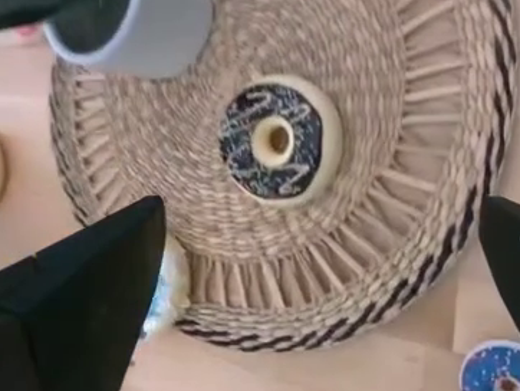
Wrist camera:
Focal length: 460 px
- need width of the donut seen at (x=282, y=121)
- 8.1 cm
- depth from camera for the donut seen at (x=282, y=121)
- 28.7 cm
